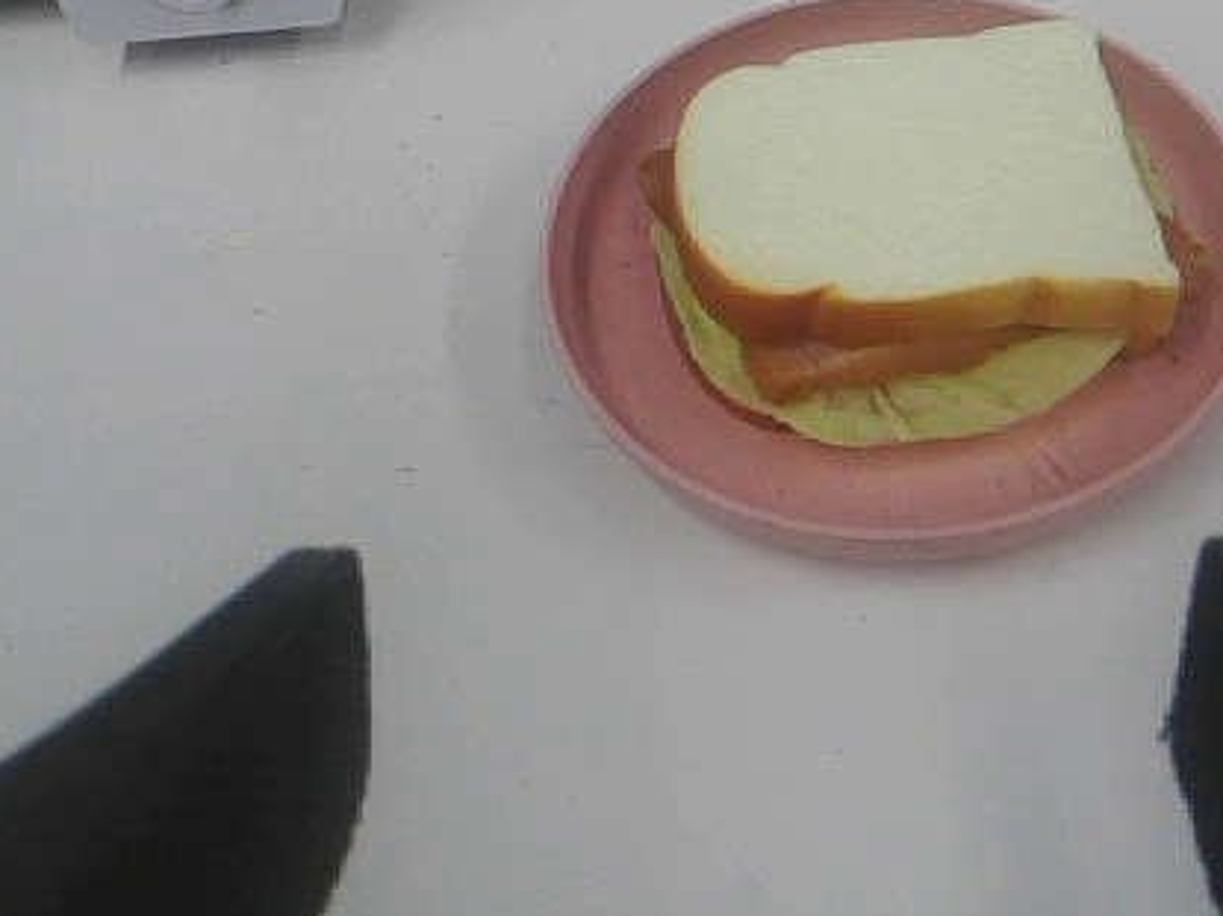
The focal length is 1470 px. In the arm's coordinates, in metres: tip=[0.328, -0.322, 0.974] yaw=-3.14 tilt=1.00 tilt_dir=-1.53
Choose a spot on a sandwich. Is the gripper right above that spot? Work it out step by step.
Sandwich: pixel (909, 219)
Spot straight below the gripper: below the picture
Offset right in the picture ≈ 0.032 m
Offset up in the picture ≈ 0.201 m
Picture right, in the arm's axes = (cos(yaw), sin(yaw)) = (cos(-3.14), sin(-3.14)) = (-1.000, -0.002)
Picture up, in the arm's axes = (-sin(yaw), cos(yaw)) = (0.002, -1.000)
Move = offset right · picture right + offset up · picture up = 0.032 · (-1.000, -0.002) + 0.201 · (0.002, -1.000) = (-0.032, -0.201) m
Goal = tip + move = (0.328, -0.322) + (-0.032, -0.201) = (0.296, -0.523) m
Length of the move = √((-0.032)² + (-0.201)²) = 0.204 m
Lined up (within 0.02 m)? 0.204 ≥ 0.02, so no
